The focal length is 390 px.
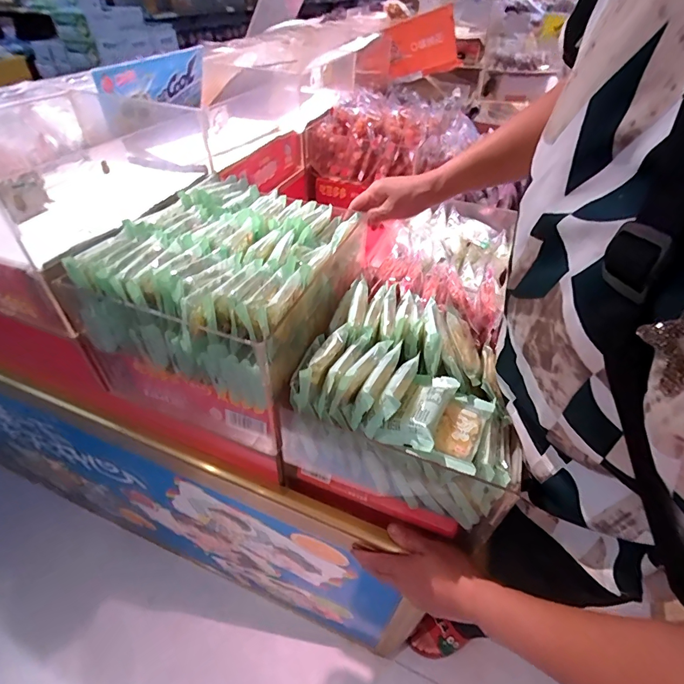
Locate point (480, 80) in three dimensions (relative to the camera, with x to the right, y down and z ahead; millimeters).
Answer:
(499, -941, 1407)

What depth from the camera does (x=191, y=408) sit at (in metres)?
0.497

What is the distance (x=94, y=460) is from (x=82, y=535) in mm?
510

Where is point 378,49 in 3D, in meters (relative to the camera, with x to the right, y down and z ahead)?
(0.107, -0.859, 1.149)

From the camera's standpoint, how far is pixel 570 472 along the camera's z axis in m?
0.356

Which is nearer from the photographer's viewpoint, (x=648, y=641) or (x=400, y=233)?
(x=648, y=641)

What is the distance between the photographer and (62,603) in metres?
1.038

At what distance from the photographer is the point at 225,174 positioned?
2.035ft

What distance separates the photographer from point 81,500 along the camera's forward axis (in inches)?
43.77

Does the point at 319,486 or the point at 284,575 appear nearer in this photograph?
the point at 319,486

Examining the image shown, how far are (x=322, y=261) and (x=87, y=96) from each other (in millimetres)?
518

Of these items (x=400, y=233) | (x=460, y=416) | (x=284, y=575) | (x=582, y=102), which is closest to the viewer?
(x=582, y=102)

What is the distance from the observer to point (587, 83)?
0.697ft

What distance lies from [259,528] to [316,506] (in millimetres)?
227

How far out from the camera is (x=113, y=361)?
0.488 metres

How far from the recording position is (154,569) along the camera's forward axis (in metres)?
1.088

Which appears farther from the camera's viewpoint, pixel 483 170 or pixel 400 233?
pixel 400 233

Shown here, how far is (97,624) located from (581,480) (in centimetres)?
124.0

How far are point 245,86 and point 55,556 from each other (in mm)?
1329

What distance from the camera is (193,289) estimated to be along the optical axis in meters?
0.385

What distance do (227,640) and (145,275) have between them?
3.408 ft

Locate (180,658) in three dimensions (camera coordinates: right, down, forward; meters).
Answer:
(-0.403, 0.793, 0.980)

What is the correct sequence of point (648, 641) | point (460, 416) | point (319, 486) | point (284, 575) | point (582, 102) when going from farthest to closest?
1. point (284, 575)
2. point (319, 486)
3. point (460, 416)
4. point (648, 641)
5. point (582, 102)
